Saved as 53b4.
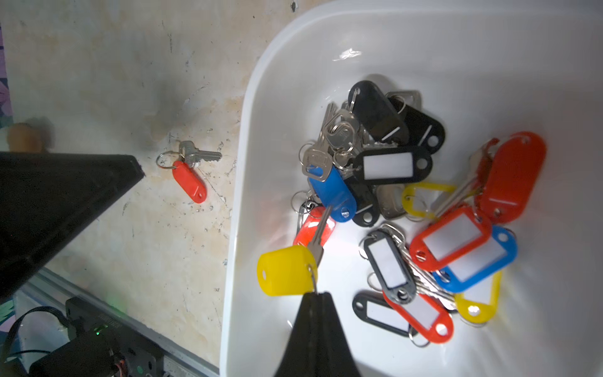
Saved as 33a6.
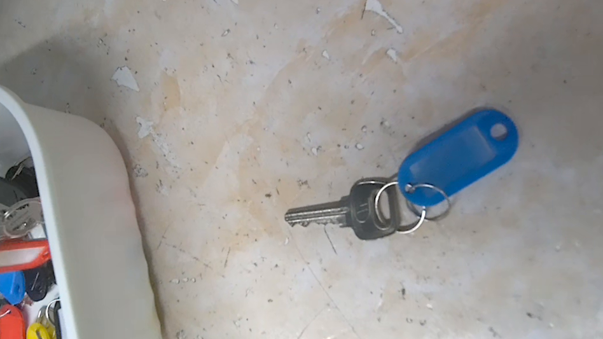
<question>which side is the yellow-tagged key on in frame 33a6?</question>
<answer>left</answer>
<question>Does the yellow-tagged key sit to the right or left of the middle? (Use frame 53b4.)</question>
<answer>right</answer>
